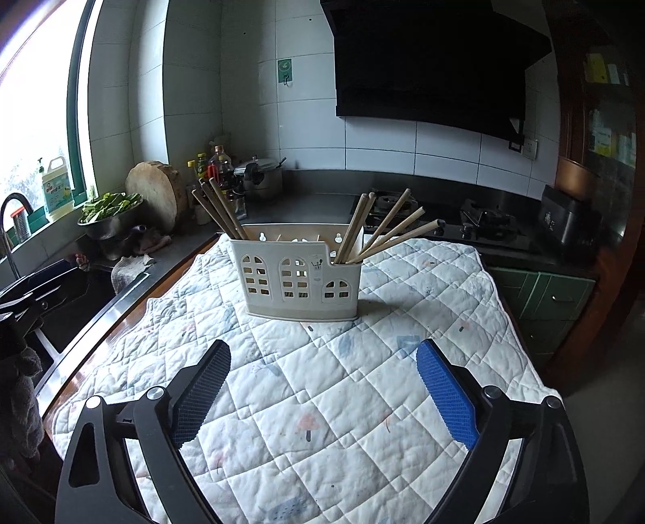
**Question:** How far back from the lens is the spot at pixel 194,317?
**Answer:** 41 cm.

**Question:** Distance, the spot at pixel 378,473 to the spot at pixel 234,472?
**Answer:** 15 cm.

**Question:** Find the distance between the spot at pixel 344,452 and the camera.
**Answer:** 22 cm.

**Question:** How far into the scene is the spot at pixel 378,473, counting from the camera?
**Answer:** 19 cm.

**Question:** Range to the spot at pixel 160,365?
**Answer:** 31 cm.

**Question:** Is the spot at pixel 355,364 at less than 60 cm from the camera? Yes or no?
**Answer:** Yes.

